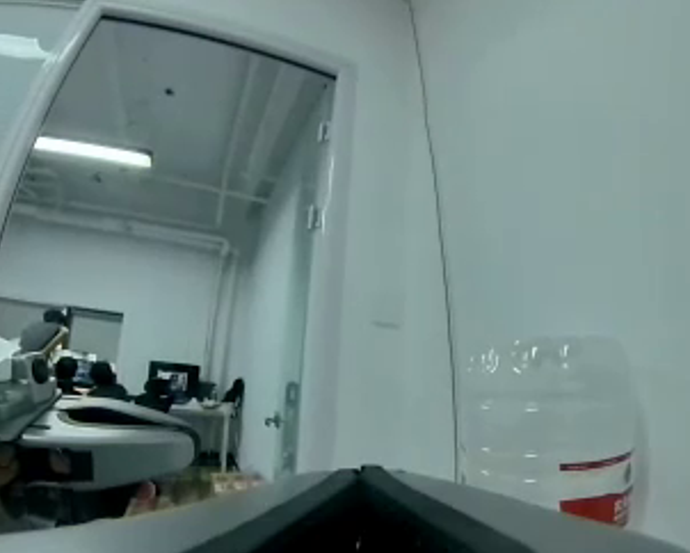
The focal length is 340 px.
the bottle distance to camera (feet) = 1.1
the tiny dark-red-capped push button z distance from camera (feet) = not found
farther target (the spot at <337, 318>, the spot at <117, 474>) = spot at <337, 318>
